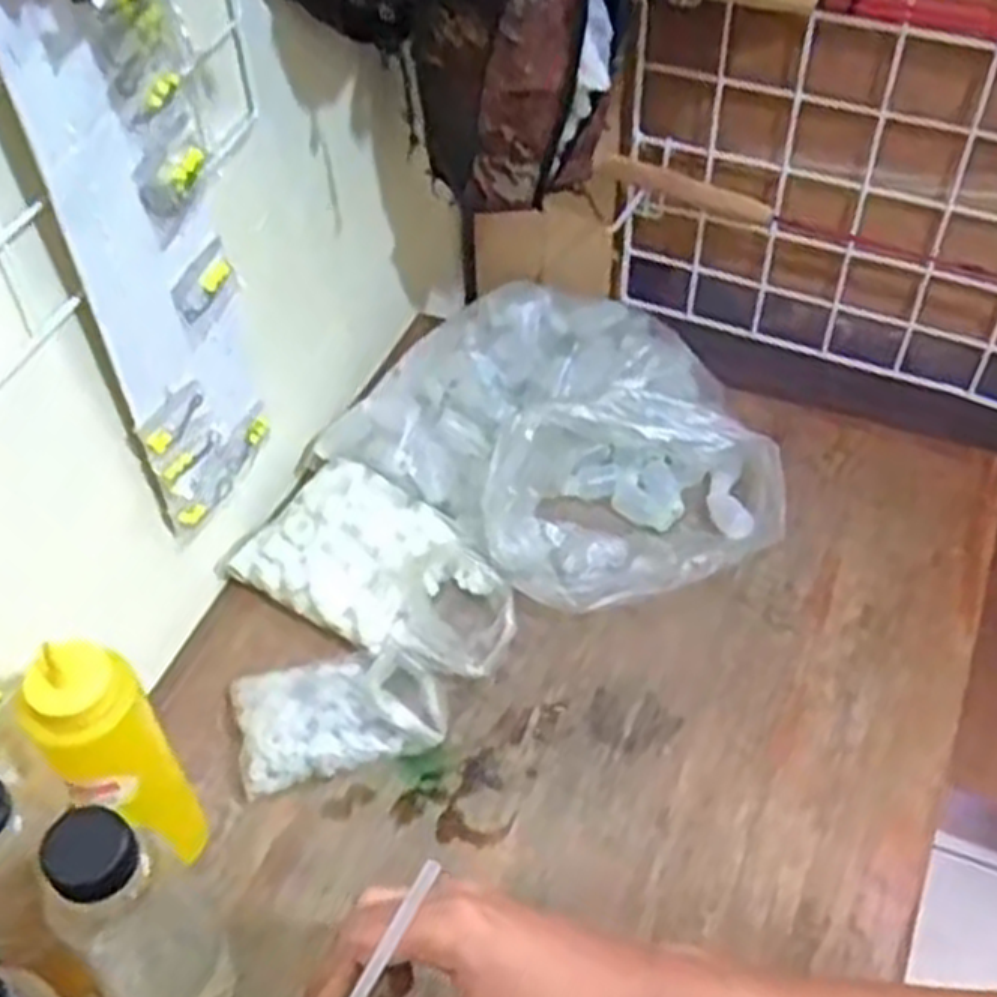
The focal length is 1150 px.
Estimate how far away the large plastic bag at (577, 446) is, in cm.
85.9
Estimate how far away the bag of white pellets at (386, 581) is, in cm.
80.4
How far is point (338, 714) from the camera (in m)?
0.723
